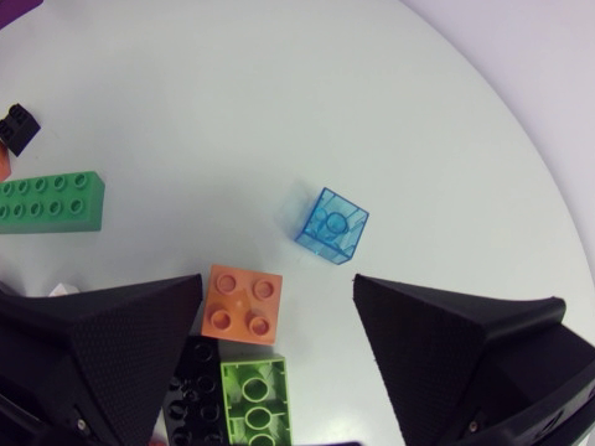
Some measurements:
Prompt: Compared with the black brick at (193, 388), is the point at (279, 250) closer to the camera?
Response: No.

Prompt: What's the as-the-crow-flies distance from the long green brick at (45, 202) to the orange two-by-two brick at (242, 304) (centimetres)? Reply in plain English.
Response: The vector from the long green brick at (45, 202) to the orange two-by-two brick at (242, 304) has a length of 13 centimetres.

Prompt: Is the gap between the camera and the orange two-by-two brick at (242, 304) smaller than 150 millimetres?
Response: Yes.

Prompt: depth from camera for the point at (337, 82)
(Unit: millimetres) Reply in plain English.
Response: From the viewpoint of this photo, the point at (337, 82) is 226 millimetres away.

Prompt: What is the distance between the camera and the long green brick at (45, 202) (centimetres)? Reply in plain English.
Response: The distance between the lens and the long green brick at (45, 202) is 12 centimetres.

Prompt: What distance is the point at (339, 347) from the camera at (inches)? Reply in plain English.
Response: From where the picture was taken, the point at (339, 347) is about 6 inches away.

